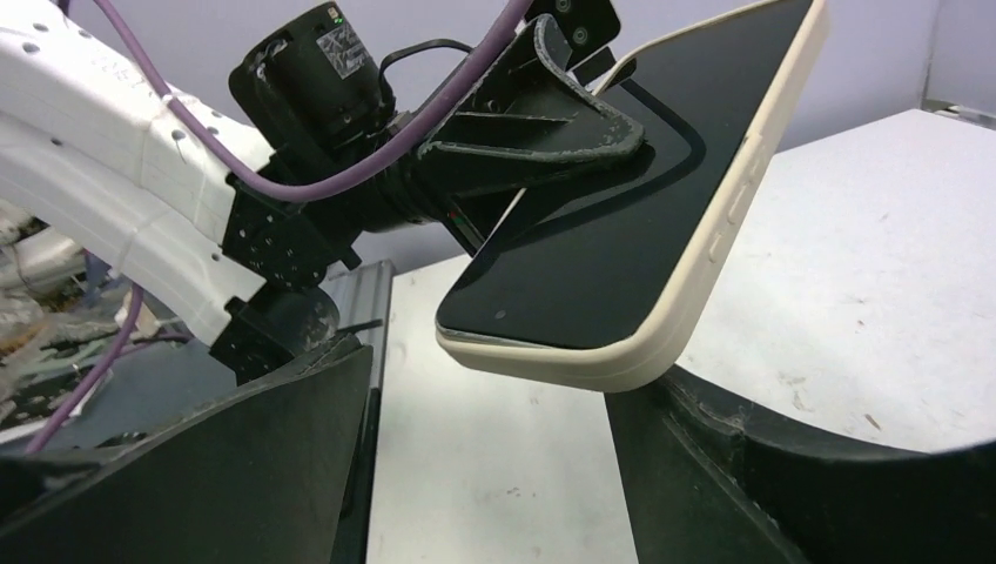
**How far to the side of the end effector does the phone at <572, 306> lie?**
0.020 metres to the right

